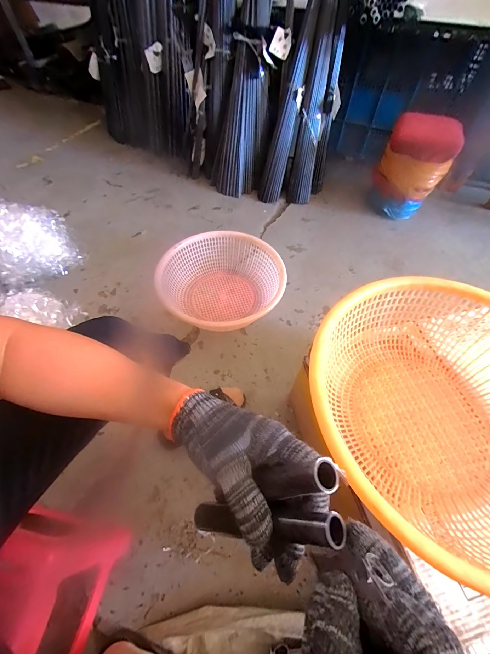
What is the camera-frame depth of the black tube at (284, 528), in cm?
21.7
